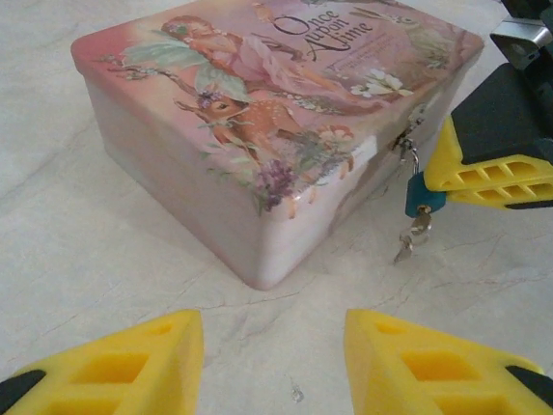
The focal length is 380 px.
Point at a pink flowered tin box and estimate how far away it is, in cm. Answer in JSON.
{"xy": [255, 103], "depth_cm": 20.9}
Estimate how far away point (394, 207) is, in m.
0.280
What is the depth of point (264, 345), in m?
0.205
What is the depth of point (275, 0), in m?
0.299
